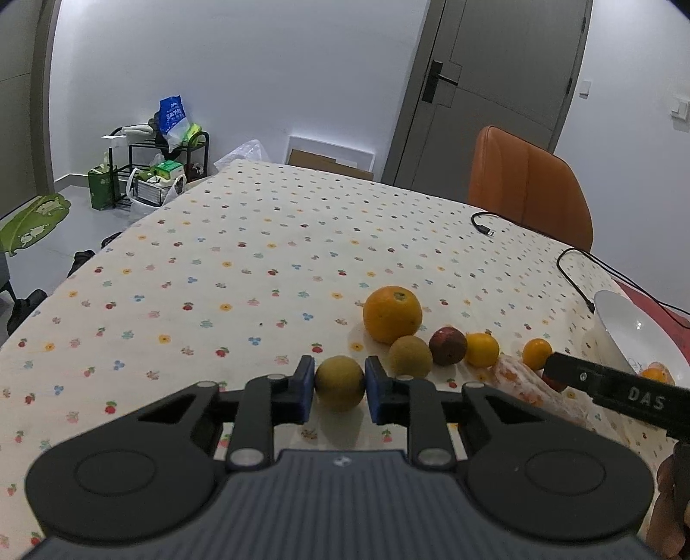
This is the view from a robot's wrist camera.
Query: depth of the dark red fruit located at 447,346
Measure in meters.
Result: 0.195 meters
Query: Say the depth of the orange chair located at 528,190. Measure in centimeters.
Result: 65.3 centimeters
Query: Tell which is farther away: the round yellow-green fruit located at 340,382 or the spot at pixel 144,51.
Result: The spot at pixel 144,51
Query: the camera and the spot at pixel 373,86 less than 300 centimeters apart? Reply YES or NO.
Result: YES
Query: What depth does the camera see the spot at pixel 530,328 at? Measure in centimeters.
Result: 26.1 centimeters
